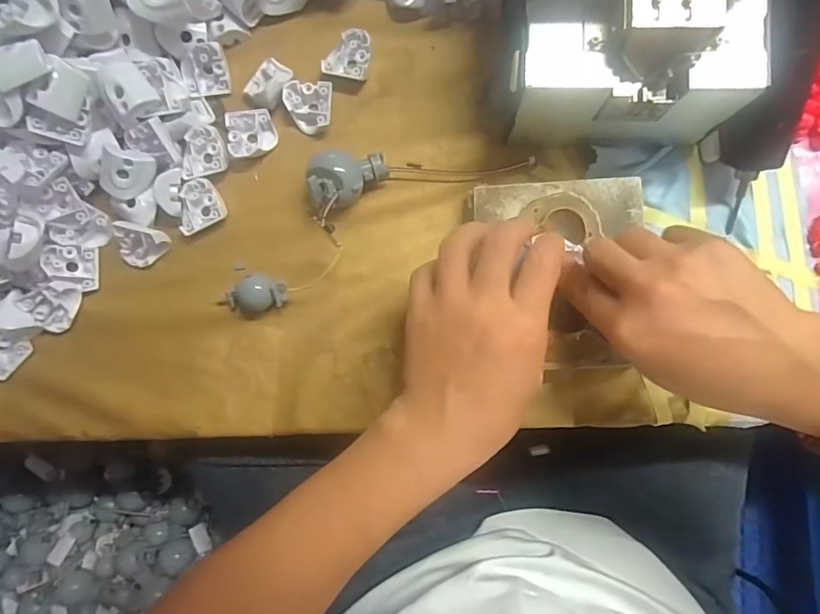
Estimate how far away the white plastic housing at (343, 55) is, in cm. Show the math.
Edges: (351, 28), (351, 79)
True size ~ 3.5 cm
Size in the image = 79 - 28 = 51 px
Focal length ~ 490 px
Distance from the camera = focal length * true size / size in the image = 490 * 3.5 / 51 = 33.6 cm
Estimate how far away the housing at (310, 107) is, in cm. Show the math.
Edges: (308, 82), (308, 135)
True size ~ 3.6 cm
Size in the image = 135 - 82 = 53 px
Distance from the camera = focal length * true size / size in the image = 490 * 3.6 / 53 = 33.3 cm
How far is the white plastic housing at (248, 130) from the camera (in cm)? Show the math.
Edges: (226, 133), (277, 133)
True size ~ 3.5 cm
Size in the image = 277 - 226 = 51 px
Distance from the camera = focal length * true size / size in the image = 490 * 3.5 / 51 = 33.6 cm
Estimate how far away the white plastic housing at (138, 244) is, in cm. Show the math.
Edges: (116, 240), (171, 240)
True size ~ 3.7 cm
Size in the image = 171 - 116 = 55 px
Distance from the camera = focal length * true size / size in the image = 490 * 3.7 / 55 = 33.0 cm
